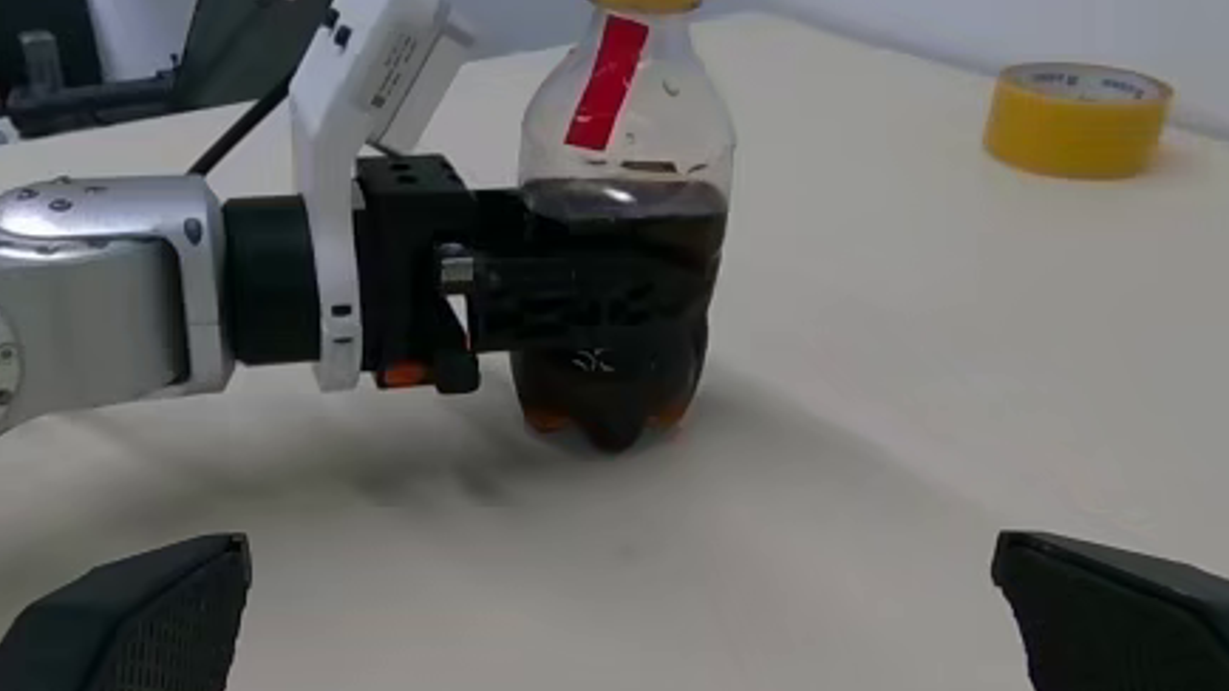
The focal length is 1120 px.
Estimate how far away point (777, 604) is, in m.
0.32
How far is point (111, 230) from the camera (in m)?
0.29
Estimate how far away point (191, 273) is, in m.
0.29
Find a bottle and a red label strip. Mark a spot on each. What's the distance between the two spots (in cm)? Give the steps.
Bottle: at (627, 128), depth ≈ 32.4 cm
Red label strip: at (621, 43), depth ≈ 32.1 cm
Gap in the image plane ≈ 2.4 cm
Depth gap = 32.4 − 32.1 = 0.3 cm
Distance = √(gap in the image plane² + depth gap²) = √(2.4² + 0.3²) = 2.4 cm
